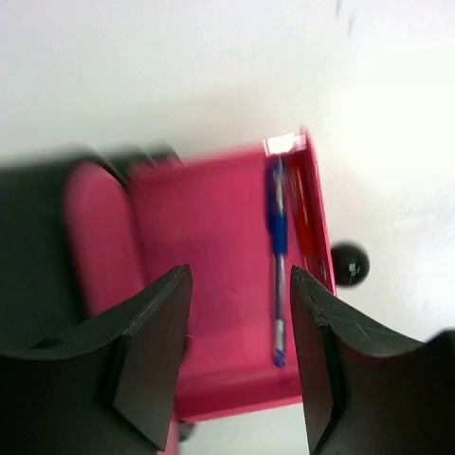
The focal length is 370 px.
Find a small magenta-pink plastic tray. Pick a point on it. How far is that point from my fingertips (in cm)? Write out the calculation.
Where the fingertips would meet: at (237, 274), depth ≈ 14.9 cm
Small magenta-pink plastic tray: at (200, 210), depth ≈ 24.5 cm
Ahead = object depth − fingertip depth = 24.5 − 14.9 = 9.6 cm
Right of the fingertips ≈ -2.8 cm
Down from the fingertips ≈ -3.0 cm
Distance = √(ahead² + right² + down²) = √(9.6² + (-2.8)² + (-3.0)²) = 10.4 cm
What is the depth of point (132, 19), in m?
0.297
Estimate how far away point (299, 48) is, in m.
0.290
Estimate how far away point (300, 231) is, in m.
0.245
